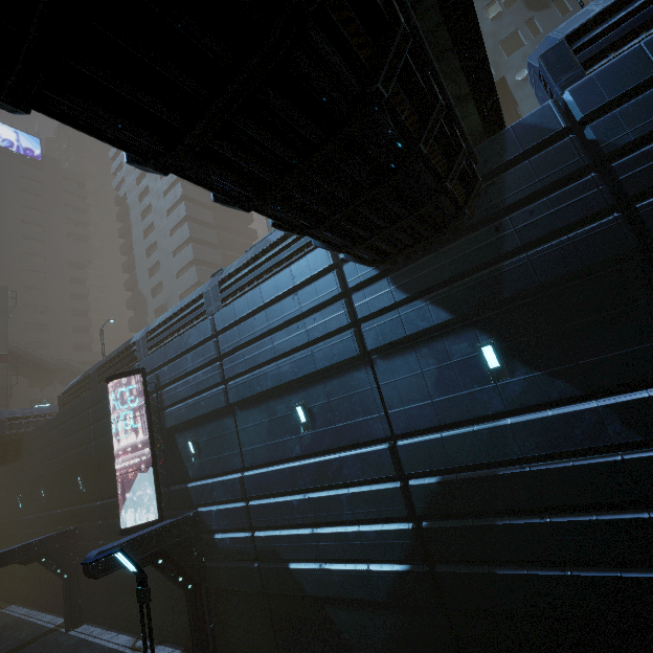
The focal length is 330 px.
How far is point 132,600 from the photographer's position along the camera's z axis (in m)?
15.5

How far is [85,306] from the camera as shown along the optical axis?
188ft

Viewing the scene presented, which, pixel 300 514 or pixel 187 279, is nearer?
pixel 300 514

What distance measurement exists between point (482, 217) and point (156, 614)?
1959cm

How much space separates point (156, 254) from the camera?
4416cm

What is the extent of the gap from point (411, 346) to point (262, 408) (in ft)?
18.9

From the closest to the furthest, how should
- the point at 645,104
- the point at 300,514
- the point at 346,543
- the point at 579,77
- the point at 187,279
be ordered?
the point at 645,104, the point at 579,77, the point at 346,543, the point at 300,514, the point at 187,279

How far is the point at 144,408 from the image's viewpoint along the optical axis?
51.8 ft

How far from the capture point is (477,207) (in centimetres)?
768

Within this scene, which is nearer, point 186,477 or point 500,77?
point 186,477

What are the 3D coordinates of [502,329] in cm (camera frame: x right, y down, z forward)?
(387, 6, 739)

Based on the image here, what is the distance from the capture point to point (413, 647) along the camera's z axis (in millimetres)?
7997

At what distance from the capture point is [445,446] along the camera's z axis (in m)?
7.71

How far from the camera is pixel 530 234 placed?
704 cm

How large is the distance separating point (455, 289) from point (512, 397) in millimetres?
2647

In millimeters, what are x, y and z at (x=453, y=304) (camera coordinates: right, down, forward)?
(2960, -523, 7833)

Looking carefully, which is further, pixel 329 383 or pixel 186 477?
pixel 186 477

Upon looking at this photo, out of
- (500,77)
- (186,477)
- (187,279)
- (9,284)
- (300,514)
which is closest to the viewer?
(300,514)

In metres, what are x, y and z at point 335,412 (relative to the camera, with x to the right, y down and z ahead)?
(0.25, 2.52, 9.75)

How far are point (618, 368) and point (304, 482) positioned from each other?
813 centimetres

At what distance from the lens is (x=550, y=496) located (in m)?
6.51

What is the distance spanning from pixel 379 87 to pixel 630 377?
656cm

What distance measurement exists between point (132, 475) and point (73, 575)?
842cm
